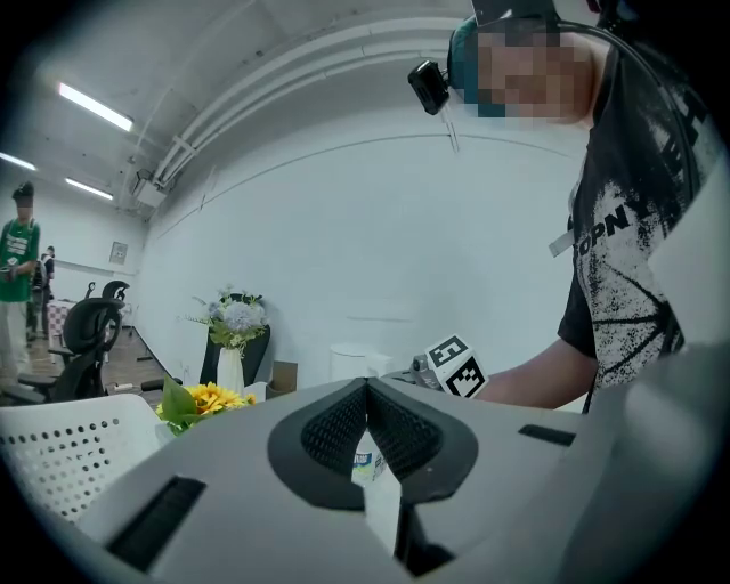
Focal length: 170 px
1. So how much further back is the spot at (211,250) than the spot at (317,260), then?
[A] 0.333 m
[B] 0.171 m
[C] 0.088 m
A
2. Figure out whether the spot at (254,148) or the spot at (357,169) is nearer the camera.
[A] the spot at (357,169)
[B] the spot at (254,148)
A
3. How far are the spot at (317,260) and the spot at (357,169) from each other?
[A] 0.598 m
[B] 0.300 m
A
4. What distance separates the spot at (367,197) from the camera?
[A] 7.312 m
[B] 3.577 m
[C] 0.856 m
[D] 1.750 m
C
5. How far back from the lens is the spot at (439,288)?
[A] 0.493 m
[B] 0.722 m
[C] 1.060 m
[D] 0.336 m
B
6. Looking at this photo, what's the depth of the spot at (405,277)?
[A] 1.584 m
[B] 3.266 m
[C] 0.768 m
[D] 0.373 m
C
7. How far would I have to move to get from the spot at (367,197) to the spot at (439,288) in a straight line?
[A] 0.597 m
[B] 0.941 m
A
